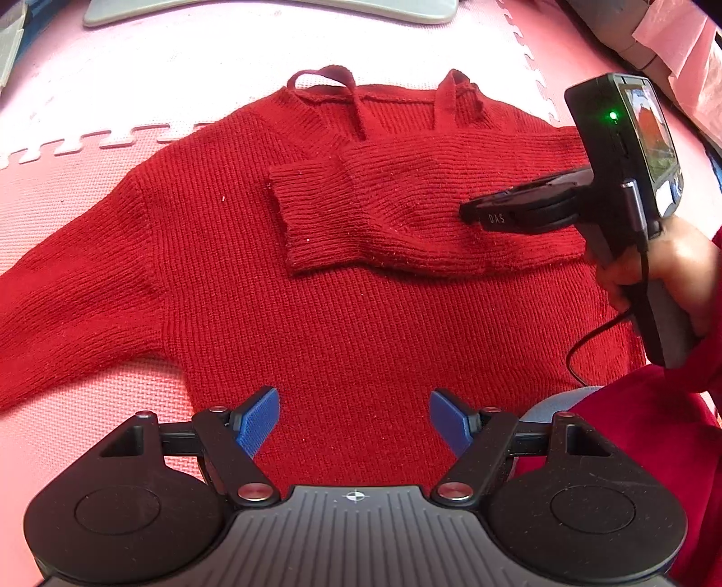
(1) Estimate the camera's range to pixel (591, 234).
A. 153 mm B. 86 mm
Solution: A. 153 mm
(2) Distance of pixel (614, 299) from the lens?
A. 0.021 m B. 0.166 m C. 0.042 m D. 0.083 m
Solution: B. 0.166 m
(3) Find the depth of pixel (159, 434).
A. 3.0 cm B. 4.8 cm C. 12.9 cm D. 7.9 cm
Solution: D. 7.9 cm
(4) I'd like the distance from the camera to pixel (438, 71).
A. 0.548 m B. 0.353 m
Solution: B. 0.353 m
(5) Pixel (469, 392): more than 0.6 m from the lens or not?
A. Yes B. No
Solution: B. No
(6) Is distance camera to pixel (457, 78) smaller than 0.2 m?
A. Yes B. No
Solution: B. No
